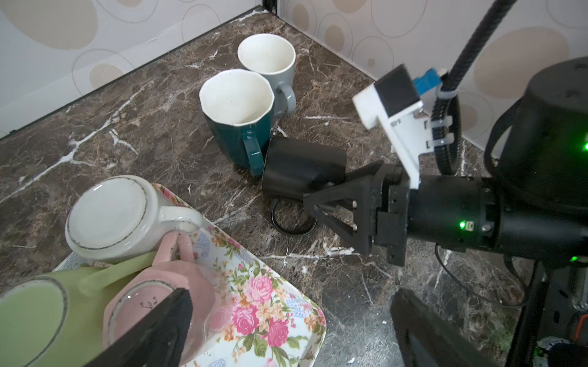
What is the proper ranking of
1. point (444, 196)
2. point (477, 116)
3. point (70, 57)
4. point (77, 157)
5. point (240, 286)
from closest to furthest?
point (444, 196) < point (240, 286) < point (77, 157) < point (70, 57) < point (477, 116)

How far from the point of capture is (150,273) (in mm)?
159

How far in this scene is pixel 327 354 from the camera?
0.775 feet

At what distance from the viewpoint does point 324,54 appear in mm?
457

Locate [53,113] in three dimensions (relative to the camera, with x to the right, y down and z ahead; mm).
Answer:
(-405, -110, 349)

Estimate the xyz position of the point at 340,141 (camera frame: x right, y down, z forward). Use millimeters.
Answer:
(86, -68, 362)

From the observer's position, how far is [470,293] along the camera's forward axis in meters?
0.275

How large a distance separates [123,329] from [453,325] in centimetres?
34.8

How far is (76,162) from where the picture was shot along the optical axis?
12.22 inches

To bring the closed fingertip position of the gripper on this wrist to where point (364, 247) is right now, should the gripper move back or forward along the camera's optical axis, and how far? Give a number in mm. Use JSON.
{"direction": "forward", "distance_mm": 88}

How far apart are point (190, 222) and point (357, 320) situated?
8.96 inches

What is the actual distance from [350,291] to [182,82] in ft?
1.444

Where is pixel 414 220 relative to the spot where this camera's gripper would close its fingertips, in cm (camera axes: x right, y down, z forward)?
(10.3, -2.0, 7.7)

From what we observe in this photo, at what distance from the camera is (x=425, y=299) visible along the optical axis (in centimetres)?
26.8

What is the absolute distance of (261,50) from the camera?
0.999ft

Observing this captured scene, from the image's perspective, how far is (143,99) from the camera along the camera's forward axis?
1.209 ft

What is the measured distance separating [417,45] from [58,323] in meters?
0.602

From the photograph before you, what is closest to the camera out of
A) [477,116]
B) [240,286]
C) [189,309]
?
[189,309]

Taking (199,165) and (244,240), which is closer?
(244,240)

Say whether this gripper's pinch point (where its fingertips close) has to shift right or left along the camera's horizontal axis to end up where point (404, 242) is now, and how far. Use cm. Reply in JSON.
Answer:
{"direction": "right", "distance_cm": 8.8}

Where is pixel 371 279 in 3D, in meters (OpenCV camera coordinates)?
(0.106, 0.121, 0.272)

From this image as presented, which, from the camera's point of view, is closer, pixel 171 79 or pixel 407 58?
pixel 171 79

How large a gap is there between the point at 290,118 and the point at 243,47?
127 mm

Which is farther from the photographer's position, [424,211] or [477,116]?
[477,116]

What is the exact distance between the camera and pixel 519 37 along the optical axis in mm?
315

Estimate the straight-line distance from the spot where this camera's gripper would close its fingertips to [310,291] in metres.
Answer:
0.186

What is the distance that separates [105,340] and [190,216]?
0.111 m
